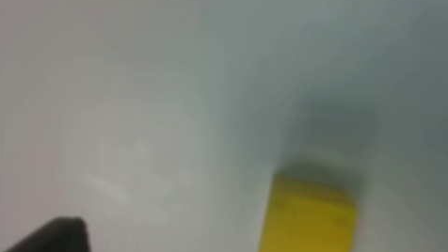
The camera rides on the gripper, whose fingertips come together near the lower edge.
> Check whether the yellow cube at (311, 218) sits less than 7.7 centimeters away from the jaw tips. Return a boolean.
false
